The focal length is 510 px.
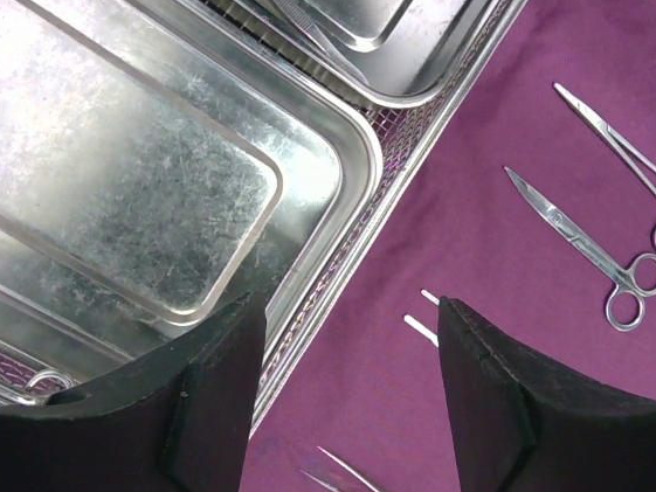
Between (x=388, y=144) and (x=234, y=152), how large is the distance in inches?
3.23

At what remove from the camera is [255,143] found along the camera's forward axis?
25.9 centimetres

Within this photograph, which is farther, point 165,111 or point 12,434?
point 165,111

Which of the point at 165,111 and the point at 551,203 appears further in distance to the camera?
the point at 551,203

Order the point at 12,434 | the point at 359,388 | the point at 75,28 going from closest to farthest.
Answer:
the point at 12,434 < the point at 75,28 < the point at 359,388

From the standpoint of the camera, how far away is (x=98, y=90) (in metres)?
0.243

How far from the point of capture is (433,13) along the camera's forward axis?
0.270m

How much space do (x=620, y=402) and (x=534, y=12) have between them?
0.281 meters

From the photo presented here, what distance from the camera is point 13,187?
0.783ft

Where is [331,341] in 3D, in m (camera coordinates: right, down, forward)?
(0.002, 0.052, 0.275)

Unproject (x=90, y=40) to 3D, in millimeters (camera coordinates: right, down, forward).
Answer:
(-111, -96, 241)

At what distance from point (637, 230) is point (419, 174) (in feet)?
0.493

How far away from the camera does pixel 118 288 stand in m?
0.251

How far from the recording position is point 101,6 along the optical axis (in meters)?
0.241

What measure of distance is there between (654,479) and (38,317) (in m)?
0.261

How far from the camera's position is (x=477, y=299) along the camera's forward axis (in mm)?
289

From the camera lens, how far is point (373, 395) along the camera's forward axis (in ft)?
0.920

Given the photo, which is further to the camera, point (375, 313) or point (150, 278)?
point (375, 313)

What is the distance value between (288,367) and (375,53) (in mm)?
168

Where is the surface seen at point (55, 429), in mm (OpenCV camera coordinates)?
(-25, 17, 47)

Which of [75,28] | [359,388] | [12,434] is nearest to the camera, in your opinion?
[12,434]

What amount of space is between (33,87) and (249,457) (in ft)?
0.689

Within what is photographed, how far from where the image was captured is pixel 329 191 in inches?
10.47
